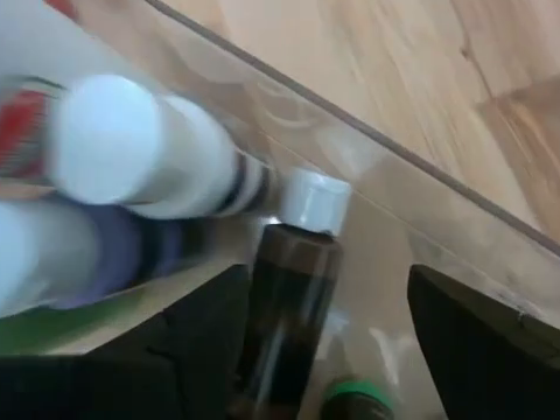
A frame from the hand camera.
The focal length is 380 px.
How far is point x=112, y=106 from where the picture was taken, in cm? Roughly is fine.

8 centimetres

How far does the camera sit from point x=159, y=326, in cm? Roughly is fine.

7 centimetres

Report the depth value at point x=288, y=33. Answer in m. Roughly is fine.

0.18 metres

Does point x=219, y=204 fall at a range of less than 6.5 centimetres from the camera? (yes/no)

no

